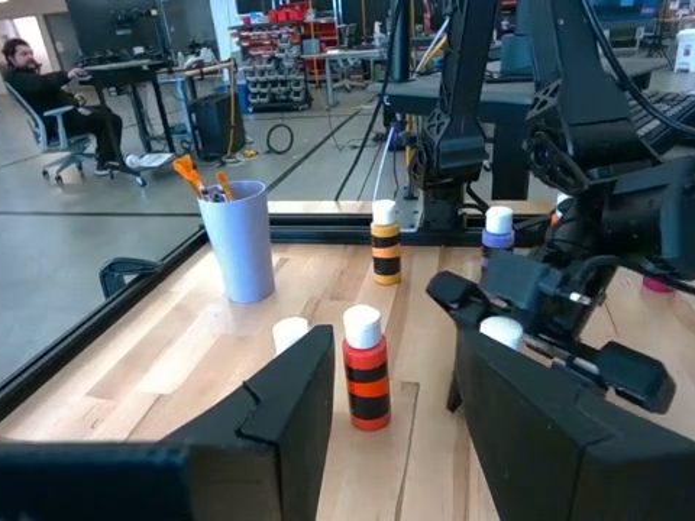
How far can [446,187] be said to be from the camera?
623 mm

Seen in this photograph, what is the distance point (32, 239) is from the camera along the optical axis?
10.339 ft

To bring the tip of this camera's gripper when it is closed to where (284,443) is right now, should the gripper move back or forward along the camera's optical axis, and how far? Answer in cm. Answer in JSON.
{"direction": "back", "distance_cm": 4.6}

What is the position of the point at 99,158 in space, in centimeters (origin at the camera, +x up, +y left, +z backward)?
(93.4, 227.2, -430.2)

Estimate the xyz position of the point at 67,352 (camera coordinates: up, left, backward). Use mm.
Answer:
(-95, 290, -484)

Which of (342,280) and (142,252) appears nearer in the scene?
(342,280)

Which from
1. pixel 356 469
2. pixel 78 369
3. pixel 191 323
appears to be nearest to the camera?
pixel 356 469

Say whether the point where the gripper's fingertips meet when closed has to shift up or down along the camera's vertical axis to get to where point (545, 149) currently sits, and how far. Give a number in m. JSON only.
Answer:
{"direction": "up", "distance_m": 0.106}

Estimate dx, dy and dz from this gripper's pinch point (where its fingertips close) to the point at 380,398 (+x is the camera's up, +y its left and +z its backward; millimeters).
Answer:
(-85, -13, -247)

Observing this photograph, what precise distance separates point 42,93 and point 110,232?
1.525 meters

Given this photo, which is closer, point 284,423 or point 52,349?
point 284,423

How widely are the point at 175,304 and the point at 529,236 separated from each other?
461 millimetres

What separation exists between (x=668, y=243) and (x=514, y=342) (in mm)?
109

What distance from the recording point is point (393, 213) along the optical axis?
1.760 feet

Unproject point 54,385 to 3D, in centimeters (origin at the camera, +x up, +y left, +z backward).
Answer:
(-12.1, 28.4, -45.3)

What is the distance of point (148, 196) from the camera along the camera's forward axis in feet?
12.416

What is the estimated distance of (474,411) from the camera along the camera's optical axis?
3.65 inches

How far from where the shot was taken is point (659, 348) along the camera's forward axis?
42.2 centimetres

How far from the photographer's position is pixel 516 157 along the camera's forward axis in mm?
896

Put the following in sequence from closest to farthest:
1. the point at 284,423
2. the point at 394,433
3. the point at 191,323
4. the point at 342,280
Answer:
the point at 284,423, the point at 394,433, the point at 191,323, the point at 342,280

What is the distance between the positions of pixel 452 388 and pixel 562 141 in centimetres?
21.1

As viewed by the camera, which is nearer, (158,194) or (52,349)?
(52,349)

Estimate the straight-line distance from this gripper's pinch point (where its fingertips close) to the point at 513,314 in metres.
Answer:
0.251

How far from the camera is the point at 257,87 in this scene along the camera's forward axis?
548.3 centimetres

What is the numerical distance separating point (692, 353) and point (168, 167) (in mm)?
4545

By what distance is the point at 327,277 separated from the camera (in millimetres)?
599

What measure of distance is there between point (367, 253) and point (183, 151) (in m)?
4.276
